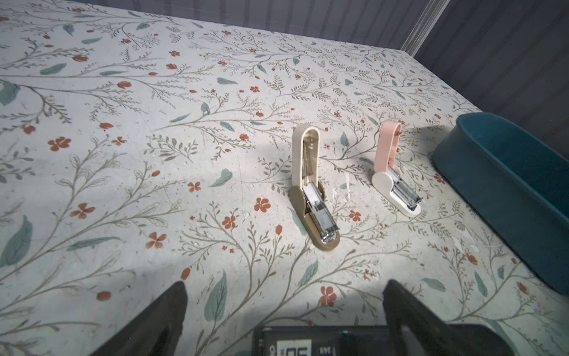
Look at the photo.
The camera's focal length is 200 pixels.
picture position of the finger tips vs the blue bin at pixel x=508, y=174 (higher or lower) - lower
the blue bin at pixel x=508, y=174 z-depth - 23 centimetres
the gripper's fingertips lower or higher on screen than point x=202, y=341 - higher
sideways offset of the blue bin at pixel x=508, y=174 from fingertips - 26 centimetres to the right
